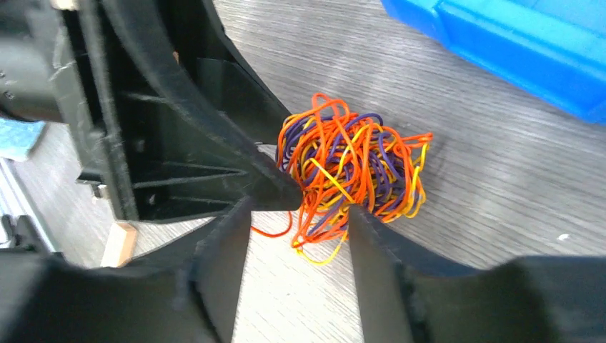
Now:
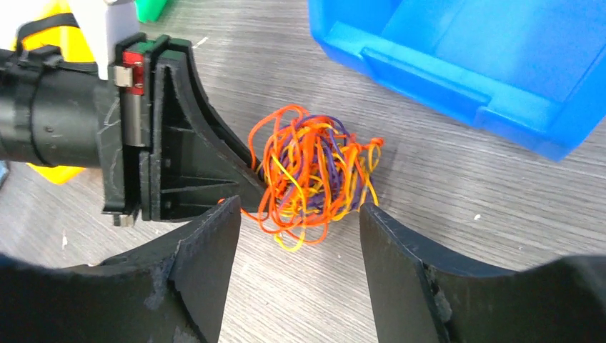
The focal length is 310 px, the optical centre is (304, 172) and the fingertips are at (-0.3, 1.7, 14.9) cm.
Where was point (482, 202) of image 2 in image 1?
[574, 219]
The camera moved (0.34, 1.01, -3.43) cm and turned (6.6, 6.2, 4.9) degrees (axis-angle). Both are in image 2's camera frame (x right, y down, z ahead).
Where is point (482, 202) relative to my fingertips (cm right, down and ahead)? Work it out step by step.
Match in image 1: (574, 219)
Lens distortion: small
Without the rotation = (574, 219) rotated by (-6.6, -6.2, -4.9) degrees = (528, 230)
Parallax in x = 528 - 482 = 46 px
Pixels from centre = 528 - 304 = 224 px
Depth = (focal length * move right - pixels from centre * move ahead) / parallax = (310 * 0.34 - 224 * (-3.43)) / 46 = (105.4 - (-768.32)) / 46 = 873.72 / 46 = 19.0 cm
Right of the camera = (x - centre x) * depth / focal length = (482 - 304) * 19.0 / 310 = 10.9 cm
Down from the camera = (y - centre y) * depth / focal length = (202 - 172) * 19.0 / 310 = 1.8 cm
Offset = (right, down, depth) - fingertips = (10.9, 1.8, 19.0) - (-0.3, 1.7, 14.9) = (11.2, 0.1, 4.1) cm
Between the fingers? no
